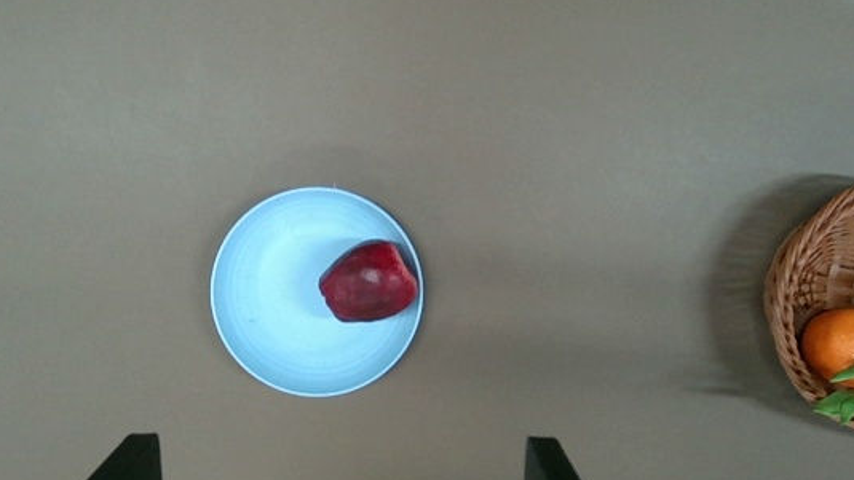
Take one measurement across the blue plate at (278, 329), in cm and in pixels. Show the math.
True size ≈ 19.6 cm
Edges: (316, 188), (316, 396)
Size in pixels = 396 − 188 = 208 px
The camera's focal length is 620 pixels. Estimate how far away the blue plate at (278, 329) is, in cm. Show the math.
Depth = focal length × true size ÷ size in pixels = 620 × 19.6 ÷ 208 = 58.4 cm
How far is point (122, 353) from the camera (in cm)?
60.2
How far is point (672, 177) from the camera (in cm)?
61.0
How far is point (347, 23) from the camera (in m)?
0.587
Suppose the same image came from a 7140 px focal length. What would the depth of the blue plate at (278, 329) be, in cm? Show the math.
Depth = focal length × true size ÷ size in pixels = 7140 × 19.6 ÷ 208 = 672.8 cm
